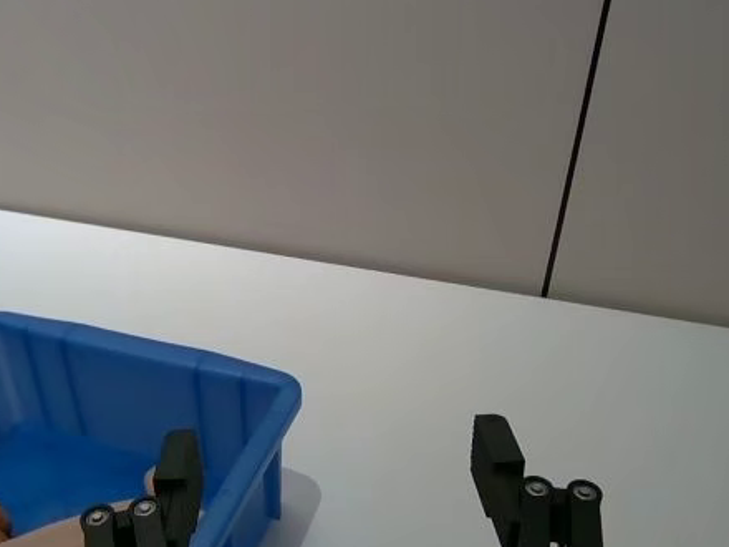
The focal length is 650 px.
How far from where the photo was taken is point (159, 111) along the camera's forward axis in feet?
1.672

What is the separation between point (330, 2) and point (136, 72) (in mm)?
166

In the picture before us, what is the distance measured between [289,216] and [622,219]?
248 mm

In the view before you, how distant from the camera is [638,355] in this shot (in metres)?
0.445

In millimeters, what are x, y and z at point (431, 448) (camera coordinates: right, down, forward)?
(36, 96, 362)

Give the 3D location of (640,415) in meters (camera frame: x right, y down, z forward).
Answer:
(0.162, 0.084, 0.394)

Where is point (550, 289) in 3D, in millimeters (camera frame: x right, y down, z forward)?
(141, 12, 506)

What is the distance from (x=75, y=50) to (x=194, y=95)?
0.344 feet

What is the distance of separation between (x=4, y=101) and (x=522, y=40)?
16.62 inches

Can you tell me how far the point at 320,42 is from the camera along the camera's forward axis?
460mm

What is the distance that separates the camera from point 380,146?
0.485 meters

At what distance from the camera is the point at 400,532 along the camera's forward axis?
1.025 feet

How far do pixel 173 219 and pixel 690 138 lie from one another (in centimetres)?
39.4

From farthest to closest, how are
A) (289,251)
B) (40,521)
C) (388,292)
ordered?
(289,251) > (388,292) > (40,521)

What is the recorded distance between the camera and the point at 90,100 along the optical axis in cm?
51.8

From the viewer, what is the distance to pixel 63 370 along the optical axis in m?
0.322

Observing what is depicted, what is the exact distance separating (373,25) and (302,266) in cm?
18.7

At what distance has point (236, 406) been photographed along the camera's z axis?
30.2 cm

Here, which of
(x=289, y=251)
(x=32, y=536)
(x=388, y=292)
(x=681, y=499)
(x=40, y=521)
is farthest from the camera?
(x=289, y=251)

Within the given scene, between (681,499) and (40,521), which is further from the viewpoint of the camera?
(681,499)

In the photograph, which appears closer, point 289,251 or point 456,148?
point 456,148

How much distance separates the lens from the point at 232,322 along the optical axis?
452mm

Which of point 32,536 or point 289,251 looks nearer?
point 32,536
